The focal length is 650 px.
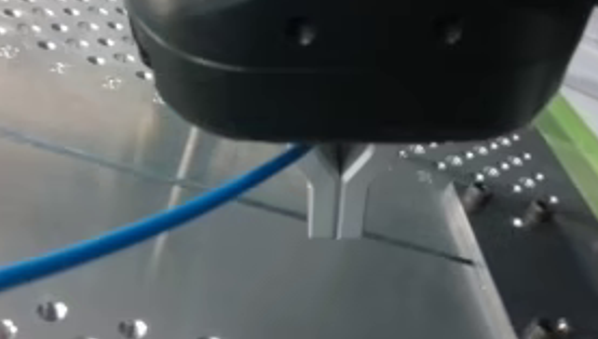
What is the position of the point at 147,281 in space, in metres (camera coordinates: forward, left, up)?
(0.180, 0.042, -0.031)

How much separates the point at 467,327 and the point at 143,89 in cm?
15.5

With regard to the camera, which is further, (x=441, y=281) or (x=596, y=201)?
(x=596, y=201)

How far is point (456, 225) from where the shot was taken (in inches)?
10.50

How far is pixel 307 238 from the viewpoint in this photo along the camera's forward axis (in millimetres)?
223

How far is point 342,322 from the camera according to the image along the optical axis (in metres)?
0.194

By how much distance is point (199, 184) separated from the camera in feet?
0.744

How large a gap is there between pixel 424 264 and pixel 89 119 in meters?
0.131

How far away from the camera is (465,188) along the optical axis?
11.31 inches

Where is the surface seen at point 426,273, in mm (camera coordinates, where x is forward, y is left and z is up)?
(231, -45, -37)

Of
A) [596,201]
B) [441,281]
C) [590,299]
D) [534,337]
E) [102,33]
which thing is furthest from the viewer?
[596,201]

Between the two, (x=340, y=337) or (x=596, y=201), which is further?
(x=596, y=201)

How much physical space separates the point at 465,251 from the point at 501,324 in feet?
0.134

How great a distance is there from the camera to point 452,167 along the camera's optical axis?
311 millimetres

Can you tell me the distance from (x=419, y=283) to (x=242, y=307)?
0.070 m

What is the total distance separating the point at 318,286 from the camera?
0.204 metres

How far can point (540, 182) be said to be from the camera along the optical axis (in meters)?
0.333

